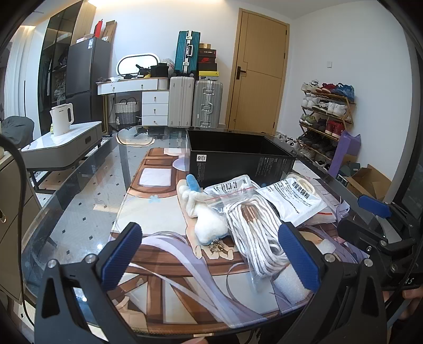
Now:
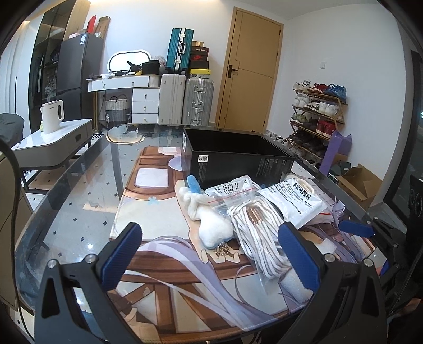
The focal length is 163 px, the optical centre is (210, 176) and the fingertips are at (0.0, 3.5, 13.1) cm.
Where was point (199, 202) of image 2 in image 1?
[196, 200]
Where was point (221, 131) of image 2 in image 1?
[227, 132]
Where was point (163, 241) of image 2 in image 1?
[160, 236]
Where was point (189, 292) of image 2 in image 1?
[181, 285]
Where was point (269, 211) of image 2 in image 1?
[264, 210]
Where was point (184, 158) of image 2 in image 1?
[188, 159]
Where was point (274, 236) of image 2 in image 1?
[268, 234]
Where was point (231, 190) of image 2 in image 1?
[229, 188]
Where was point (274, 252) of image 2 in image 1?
[267, 251]
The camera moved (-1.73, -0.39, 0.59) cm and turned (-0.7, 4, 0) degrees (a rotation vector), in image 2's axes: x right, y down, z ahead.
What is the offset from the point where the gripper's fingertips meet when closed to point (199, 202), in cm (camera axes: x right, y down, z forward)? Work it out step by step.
Match in image 1: (196, 200)
Lens distortion: small
With the camera's turn undone = (196, 200) rotated by (0.7, -4, 0) degrees = (184, 198)
Parallax in x = 184 - 199 = -15 px
Pixels from centre = 184 - 210 = -26 px
Depth = (focal length × move right - pixels from centre × move ahead) / parallax = (163 × (-1.73) - (-26) × 0.59) / (-15) = (-281.99 - (-15.34)) / (-15) = -266.65 / (-15) = 17.8 cm
Right of the camera ≈ -1.3 cm
Down from the camera ≈ 3.0 cm
From the fingertips = (right, down, depth) - fingertips = (-1.3, 3.0, 17.8) - (0.0, 3.5, 13.1) = (-1.3, -0.5, 4.7) cm
Between the fingers? no
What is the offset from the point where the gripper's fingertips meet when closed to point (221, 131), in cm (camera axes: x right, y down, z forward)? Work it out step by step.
Match in image 1: (227, 132)
Lens distortion: small
With the camera's turn undone = (227, 132) rotated by (0.7, -4, 0) degrees = (216, 130)
Parallax in x = 216 - 221 = -5 px, too small to triangulate
Depth ≈ 31.3 cm
Right of the camera ≈ 2.2 cm
Down from the camera ≈ -8.8 cm
From the fingertips = (right, down, depth) - fingertips = (2.2, -8.8, 31.3) - (0.0, 3.5, 13.1) = (2.2, -12.3, 18.2) cm
Between the fingers? no
